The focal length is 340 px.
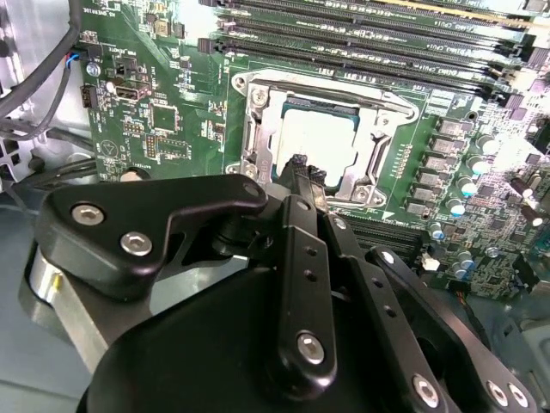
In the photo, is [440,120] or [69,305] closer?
[69,305]

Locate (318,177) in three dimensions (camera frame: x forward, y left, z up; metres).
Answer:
(0.155, -0.020, 0.012)

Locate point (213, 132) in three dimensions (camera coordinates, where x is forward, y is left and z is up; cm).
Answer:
(20.7, 3.6, 4.4)

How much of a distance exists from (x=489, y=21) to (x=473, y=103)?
0.127 feet

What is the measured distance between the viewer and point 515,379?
84 mm

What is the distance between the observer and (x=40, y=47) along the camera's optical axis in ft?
0.696

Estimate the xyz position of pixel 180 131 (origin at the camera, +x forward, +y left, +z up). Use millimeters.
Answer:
(211, 58, 45)

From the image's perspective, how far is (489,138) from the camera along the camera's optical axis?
0.179 meters

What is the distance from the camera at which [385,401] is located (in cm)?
6.4

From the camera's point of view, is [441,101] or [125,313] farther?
[441,101]

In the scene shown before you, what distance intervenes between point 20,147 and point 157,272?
0.242 m

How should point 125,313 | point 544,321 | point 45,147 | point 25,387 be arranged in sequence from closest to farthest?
point 125,313
point 25,387
point 544,321
point 45,147

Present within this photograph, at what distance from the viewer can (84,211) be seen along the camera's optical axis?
73 mm

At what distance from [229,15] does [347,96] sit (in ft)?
0.238

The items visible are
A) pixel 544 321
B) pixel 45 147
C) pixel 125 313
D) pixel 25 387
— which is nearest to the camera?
pixel 125 313

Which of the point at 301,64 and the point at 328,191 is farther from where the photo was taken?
the point at 328,191

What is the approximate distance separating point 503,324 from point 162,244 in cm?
22.7

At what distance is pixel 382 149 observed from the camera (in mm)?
192

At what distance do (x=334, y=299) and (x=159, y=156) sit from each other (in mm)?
169

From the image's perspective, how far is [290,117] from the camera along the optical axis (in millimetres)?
187

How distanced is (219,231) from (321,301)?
4.3 centimetres

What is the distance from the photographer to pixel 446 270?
0.235 m

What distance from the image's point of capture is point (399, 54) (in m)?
0.168
